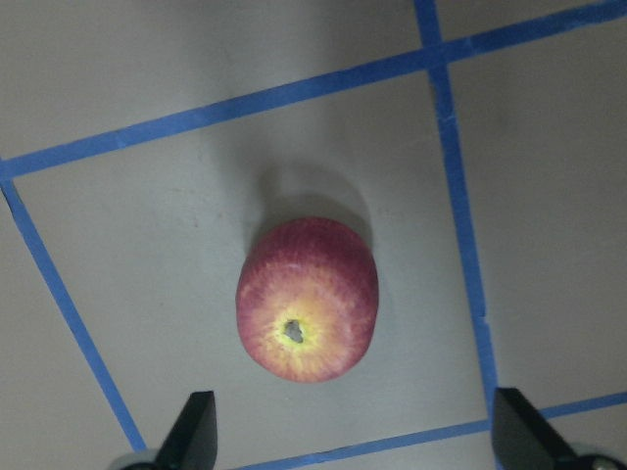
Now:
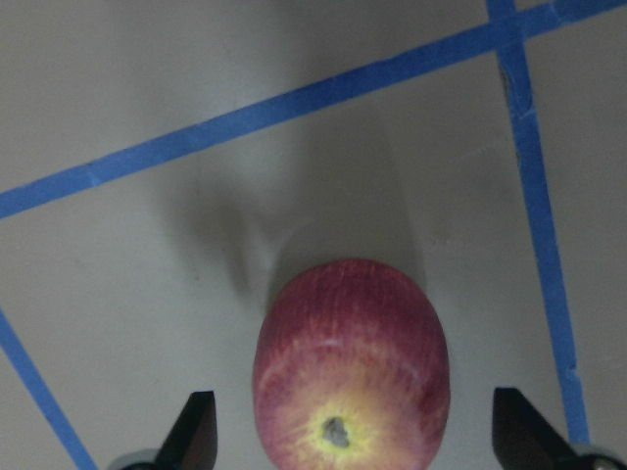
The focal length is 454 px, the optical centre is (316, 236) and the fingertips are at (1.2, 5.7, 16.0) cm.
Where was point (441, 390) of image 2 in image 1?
[368, 305]
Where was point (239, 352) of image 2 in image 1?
[225, 285]
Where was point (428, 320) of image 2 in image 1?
[364, 260]
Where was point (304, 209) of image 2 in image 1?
[281, 177]
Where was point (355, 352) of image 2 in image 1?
[308, 272]
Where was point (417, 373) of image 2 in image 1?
[351, 290]
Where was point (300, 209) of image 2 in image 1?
[278, 177]
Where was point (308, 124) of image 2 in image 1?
[285, 114]
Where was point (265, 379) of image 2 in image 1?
[246, 289]
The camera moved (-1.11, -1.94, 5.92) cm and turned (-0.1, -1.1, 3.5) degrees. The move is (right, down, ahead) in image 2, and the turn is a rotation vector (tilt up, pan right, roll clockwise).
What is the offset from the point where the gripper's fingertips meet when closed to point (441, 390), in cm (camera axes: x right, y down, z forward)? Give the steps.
Same point in image 1: (368, 305)
Lens distortion: small
With the camera's turn undone = (368, 305) rotated by (0.1, 1.1, -3.5) degrees = (381, 301)
Parallax in y = 301 − 390 = -89 px
Pixels from centre = 301 − 236 = 65 px
Depth = (focal length × move down − pixels from centre × move ahead) / parallax = (454 × (-1.94) − 65 × 5.92) / (-89) = (-880.76 − 384.8) / (-89) = -1265.56 / (-89) = 14.2 cm
Right of the camera = (x − centre x) × depth / focal length = (441 − 316) × 14.2 / 454 = 3.9 cm
Down from the camera = (y − centre y) × depth / focal length = (390 − 236) × 14.2 / 454 = 4.8 cm
Offset = (right, down, depth) − fingertips = (3.9, 4.8, 14.2) − (1.2, 5.7, 16.0) = (2.7, -0.9, -1.8) cm
Between the fingers? maybe
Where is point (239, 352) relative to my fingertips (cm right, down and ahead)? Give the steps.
Same point in image 1: (225, 285)
Lens distortion: small
With the camera's turn undone = (225, 285) rotated by (0.1, 1.1, -3.5) degrees = (237, 289)
Parallax in y = 289 − 352 = -63 px
Pixels from centre = 289 − 236 = 53 px
Depth = (focal length × move down − pixels from centre × move ahead) / parallax = (454 × (-1.94) − 53 × 5.92) / (-63) = (-880.76 − 313.76) / (-63) = -1194.52 / (-63) = 19.0 cm
Right of the camera = (x − centre x) × depth / focal length = (239 − 316) × 19.0 / 454 = -3.2 cm
Down from the camera = (y − centre y) × depth / focal length = (352 − 236) × 19.0 / 454 = 4.9 cm
Offset = (right, down, depth) − fingertips = (-3.2, 4.9, 19.0) − (1.2, 5.7, 16.0) = (-4.4, -0.8, 3.0) cm
Between the fingers? no
